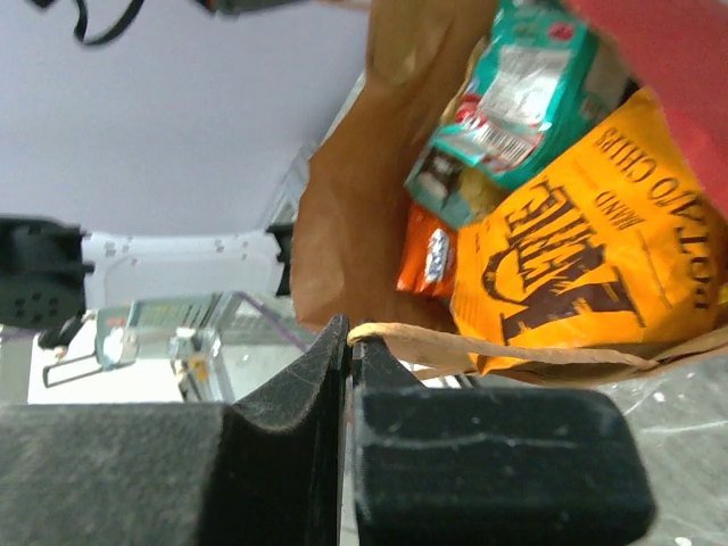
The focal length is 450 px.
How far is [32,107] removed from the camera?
569mm

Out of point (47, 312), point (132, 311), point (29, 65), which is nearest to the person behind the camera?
point (47, 312)

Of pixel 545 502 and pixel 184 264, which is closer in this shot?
pixel 545 502

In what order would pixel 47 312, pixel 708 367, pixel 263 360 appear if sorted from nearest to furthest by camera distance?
pixel 708 367 < pixel 47 312 < pixel 263 360

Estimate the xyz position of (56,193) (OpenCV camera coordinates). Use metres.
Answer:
(-0.473, -0.113, 0.662)

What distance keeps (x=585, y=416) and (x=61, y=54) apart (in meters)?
0.700

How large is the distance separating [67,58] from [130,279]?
1.093 ft

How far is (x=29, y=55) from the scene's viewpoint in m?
0.530

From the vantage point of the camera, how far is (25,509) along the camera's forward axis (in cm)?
3.1

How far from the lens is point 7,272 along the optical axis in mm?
362

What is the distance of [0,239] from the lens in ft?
1.221

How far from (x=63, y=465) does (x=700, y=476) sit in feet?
1.390

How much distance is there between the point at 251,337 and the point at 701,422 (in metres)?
0.871

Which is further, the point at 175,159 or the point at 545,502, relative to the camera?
the point at 175,159

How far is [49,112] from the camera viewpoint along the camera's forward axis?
58.1cm

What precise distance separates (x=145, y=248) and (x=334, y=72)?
0.439 meters

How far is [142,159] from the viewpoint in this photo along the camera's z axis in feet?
2.235

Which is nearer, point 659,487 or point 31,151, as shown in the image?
point 659,487

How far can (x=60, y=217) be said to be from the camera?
2.266ft

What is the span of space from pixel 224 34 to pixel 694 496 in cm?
71.5

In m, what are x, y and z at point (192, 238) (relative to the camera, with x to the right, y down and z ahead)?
(-0.189, -0.033, 0.470)

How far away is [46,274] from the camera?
0.371 m

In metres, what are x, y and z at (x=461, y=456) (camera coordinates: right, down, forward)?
(0.007, 0.015, 0.036)
